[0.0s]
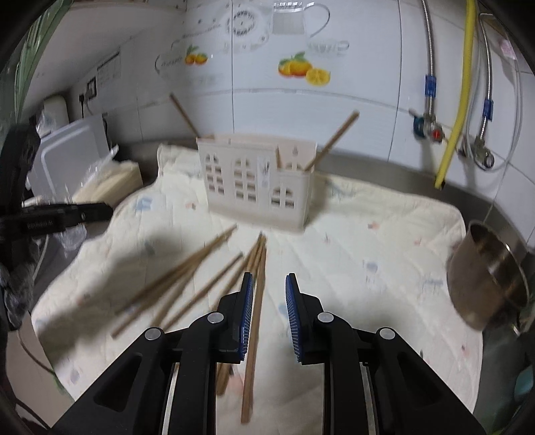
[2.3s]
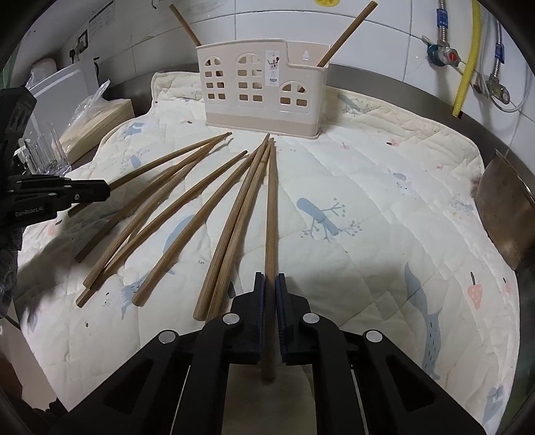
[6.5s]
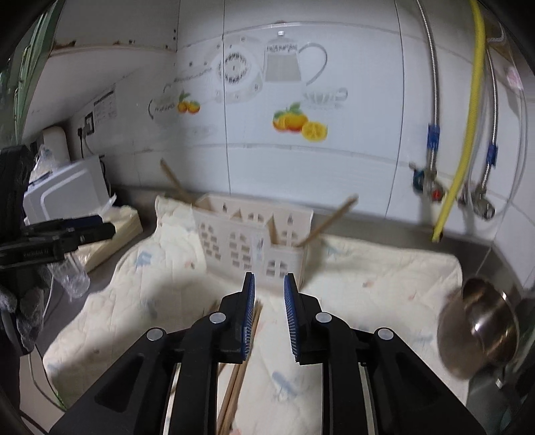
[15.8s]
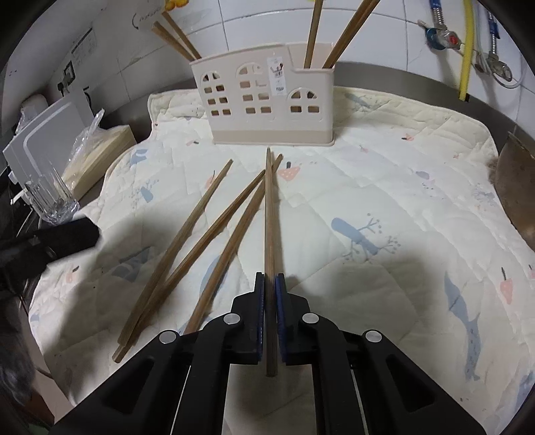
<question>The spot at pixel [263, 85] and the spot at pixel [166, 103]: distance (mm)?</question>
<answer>267mm</answer>
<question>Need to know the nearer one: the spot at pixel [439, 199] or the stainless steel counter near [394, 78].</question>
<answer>The spot at pixel [439, 199]</answer>
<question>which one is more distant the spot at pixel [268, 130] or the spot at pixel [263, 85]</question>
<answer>The spot at pixel [268, 130]</answer>
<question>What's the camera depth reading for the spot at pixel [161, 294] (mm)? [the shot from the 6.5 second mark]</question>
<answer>339mm</answer>
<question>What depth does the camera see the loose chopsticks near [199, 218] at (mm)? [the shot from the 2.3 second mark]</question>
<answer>163mm</answer>
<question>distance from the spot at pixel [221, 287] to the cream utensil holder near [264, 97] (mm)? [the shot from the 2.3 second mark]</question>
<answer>247mm</answer>
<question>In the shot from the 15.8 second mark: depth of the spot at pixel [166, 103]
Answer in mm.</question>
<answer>346mm</answer>
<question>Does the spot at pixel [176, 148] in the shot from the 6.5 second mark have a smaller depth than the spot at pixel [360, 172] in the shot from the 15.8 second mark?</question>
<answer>No</answer>
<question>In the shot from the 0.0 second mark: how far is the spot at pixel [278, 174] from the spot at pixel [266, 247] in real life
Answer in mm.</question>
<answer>109mm</answer>
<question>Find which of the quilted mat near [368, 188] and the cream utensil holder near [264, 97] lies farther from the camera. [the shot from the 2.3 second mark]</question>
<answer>The cream utensil holder</answer>
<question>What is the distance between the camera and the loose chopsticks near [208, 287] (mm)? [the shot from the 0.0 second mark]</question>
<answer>252mm</answer>
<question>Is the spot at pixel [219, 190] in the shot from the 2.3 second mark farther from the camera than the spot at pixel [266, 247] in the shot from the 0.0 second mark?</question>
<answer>No</answer>
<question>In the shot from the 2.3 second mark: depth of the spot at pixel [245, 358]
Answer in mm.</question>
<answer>65mm</answer>
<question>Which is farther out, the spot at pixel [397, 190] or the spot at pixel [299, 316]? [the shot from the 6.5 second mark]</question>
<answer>The spot at pixel [397, 190]</answer>
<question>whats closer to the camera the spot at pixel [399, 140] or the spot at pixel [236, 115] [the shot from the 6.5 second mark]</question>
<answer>The spot at pixel [399, 140]</answer>
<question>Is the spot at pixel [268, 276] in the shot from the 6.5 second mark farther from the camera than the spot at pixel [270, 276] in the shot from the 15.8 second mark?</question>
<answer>Yes</answer>
